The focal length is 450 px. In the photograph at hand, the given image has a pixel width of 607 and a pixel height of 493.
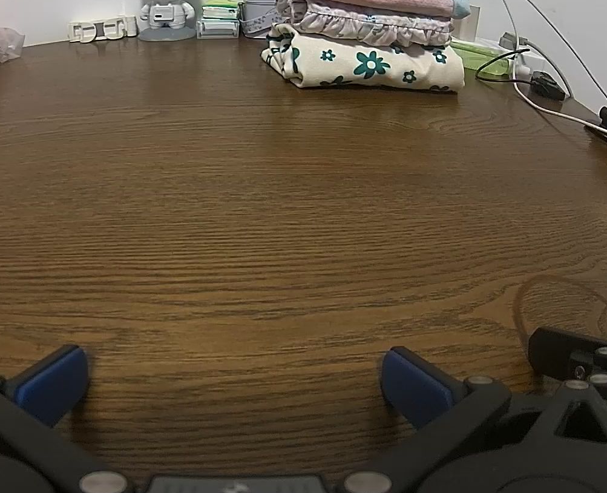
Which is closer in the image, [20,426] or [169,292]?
[20,426]

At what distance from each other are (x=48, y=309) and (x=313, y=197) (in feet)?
0.488

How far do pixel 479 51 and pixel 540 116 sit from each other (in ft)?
0.521

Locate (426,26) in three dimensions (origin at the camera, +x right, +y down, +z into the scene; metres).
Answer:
(0.121, -0.202, 0.373)

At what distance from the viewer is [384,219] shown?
9.38 inches

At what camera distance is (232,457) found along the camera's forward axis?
12.7 cm

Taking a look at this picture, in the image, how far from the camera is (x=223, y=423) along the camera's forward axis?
136 mm

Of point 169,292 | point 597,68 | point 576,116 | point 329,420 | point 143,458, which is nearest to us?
point 143,458

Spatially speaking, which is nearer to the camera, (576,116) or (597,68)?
(576,116)

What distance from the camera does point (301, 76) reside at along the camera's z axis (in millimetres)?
382

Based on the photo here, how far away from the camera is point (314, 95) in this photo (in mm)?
382

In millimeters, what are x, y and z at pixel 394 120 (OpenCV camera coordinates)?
(76, -103, 355)

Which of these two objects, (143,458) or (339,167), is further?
(339,167)

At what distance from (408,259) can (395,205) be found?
4.7 cm

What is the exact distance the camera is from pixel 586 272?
0.729 feet

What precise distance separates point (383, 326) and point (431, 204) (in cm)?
10.6

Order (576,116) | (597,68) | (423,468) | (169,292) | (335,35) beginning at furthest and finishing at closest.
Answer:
(597,68), (576,116), (335,35), (169,292), (423,468)

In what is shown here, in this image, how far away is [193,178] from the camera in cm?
25.2

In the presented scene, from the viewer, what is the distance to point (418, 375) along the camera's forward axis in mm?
122

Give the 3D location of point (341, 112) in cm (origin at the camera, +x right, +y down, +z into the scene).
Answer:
(3.2, -10.9, 35.6)

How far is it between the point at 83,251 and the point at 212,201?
0.244ft

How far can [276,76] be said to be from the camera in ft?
1.377

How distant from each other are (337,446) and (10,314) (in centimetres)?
13.9
